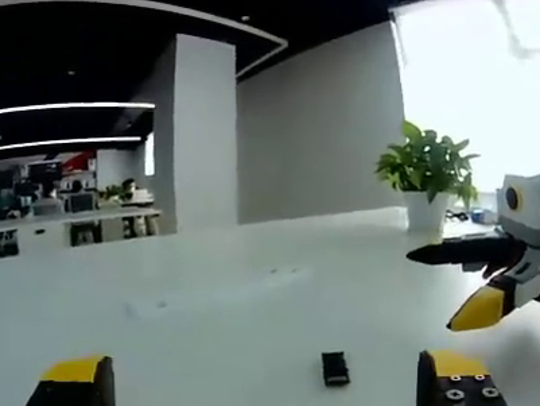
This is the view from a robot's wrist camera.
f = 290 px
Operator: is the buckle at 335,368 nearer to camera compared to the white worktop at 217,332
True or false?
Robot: true
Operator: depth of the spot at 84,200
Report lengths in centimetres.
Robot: Somewhere near 261.4 centimetres.
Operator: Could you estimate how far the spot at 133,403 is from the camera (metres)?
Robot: Approximately 0.138 metres.
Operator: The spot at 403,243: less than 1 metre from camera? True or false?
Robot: true
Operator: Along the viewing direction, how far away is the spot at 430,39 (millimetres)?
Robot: Somewhere near 1851 millimetres.
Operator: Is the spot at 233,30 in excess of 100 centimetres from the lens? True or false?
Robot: true
